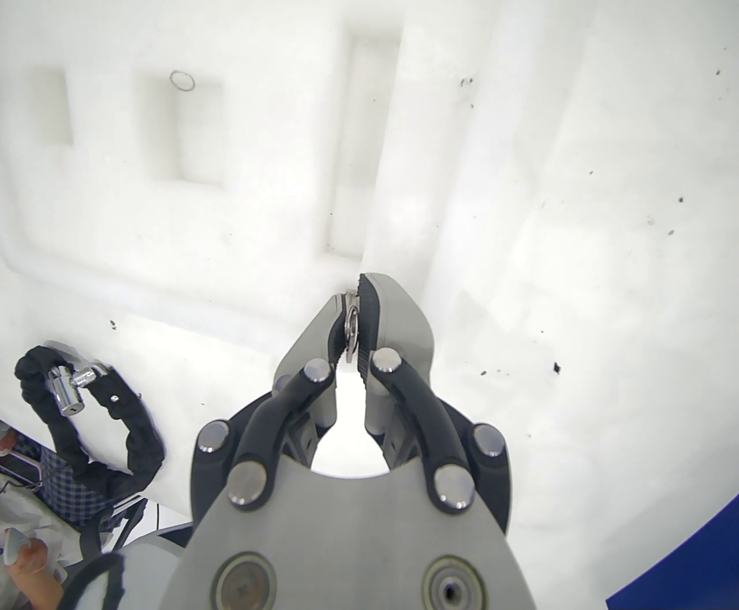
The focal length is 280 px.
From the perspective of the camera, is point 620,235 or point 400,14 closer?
point 400,14

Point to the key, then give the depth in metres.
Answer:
[349, 327], 0.113 metres

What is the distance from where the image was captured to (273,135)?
123 millimetres

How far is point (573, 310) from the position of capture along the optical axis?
0.152 m

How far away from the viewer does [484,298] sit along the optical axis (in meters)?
0.161

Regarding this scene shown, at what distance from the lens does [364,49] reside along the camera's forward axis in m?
0.103

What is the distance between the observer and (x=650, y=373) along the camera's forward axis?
15.5 centimetres

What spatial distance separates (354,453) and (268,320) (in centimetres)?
15.2

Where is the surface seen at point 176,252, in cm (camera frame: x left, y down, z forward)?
(10.5, -2.4, 15.5)

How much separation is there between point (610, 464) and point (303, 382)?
0.248m

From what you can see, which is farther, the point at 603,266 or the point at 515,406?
the point at 515,406

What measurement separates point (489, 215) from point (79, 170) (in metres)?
0.234

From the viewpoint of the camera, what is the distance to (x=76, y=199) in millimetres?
156

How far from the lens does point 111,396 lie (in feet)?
0.834

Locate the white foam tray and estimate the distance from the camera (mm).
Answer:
[261,230], 141 mm

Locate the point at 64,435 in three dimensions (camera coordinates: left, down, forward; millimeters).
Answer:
(371, 178, 316)

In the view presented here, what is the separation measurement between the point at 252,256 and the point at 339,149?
7.1cm

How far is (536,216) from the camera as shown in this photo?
13.8cm

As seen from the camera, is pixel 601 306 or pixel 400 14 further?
pixel 601 306
